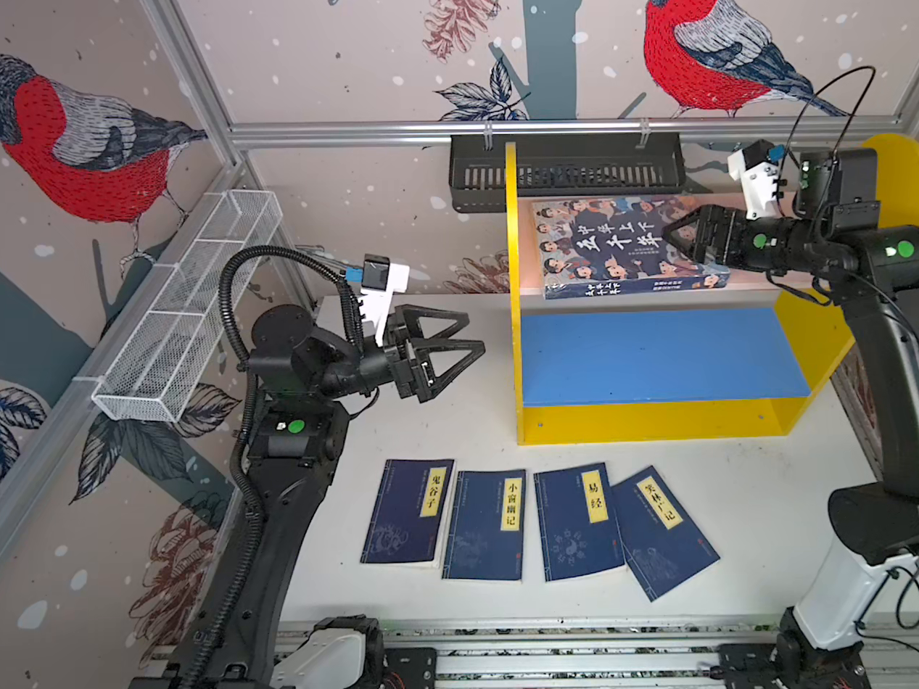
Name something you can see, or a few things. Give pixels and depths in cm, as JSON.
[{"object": "rightmost tilted blue book", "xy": [658, 538], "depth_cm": 85.8}]
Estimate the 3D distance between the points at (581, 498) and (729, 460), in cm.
28.8
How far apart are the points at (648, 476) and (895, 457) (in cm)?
49.1
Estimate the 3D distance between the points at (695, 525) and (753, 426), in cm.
23.7
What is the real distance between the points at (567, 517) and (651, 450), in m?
0.209
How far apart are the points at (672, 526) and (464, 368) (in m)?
0.509
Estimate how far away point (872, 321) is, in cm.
46.8
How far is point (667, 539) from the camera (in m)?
0.858
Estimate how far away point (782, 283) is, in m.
0.594
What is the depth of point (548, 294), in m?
0.651
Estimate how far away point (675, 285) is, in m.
0.661
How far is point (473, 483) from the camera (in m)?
0.926
